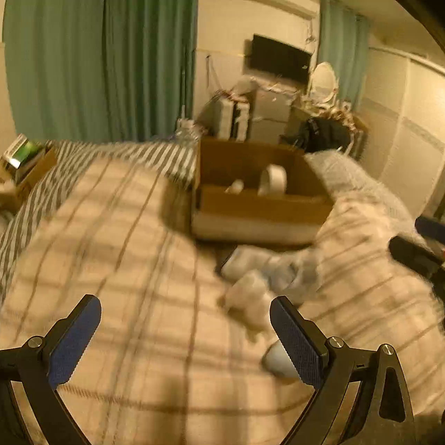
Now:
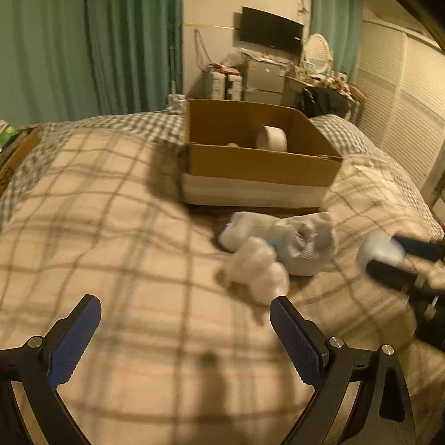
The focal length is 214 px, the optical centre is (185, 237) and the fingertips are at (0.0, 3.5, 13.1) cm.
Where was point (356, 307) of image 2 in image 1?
[337, 331]
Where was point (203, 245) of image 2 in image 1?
[208, 275]
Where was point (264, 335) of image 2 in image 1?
[255, 351]
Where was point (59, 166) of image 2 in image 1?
[82, 192]
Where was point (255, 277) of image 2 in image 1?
[251, 304]
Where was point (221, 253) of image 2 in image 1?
[222, 282]
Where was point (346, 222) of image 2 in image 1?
[335, 257]
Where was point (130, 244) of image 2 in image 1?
[148, 271]
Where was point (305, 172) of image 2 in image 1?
[299, 213]
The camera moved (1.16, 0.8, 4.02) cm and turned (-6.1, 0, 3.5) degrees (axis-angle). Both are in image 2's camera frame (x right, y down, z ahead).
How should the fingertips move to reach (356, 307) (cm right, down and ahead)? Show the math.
Same point in image 1: (337, 331)
Lens distortion: too large to triangulate
Estimated depth ≈ 15.4 cm
Right of the camera ≈ 17.2 cm
Down from the camera ≈ 7.0 cm
From the fingertips = (right, down, depth) − fingertips = (17.2, 7.0, 15.4) − (0.0, 3.5, 13.1) = (17.2, 3.5, 2.3) cm
Between the fingers? no
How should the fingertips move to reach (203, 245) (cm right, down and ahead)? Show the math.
Same point in image 1: (208, 275)
Lens distortion: small
With the camera's turn undone = (208, 275) rotated by (6.1, 0, -3.5) degrees = (209, 250)
Shift in x = 209 − 203 = 6 px, too small to triangulate
Estimated depth ≈ 23.7 cm
Right of the camera = (x − centre x) × depth ÷ focal length = (203 − 185) × 23.7 ÷ 214 = 2.0 cm
Down from the camera = (y − centre y) × depth ÷ focal length = (245 − 237) × 23.7 ÷ 214 = 0.9 cm
From the fingertips = (right, down, depth) − fingertips = (2.0, 0.9, 23.7) − (0.0, 3.5, 13.1) = (2.0, -2.6, 10.6) cm
Between the fingers? no
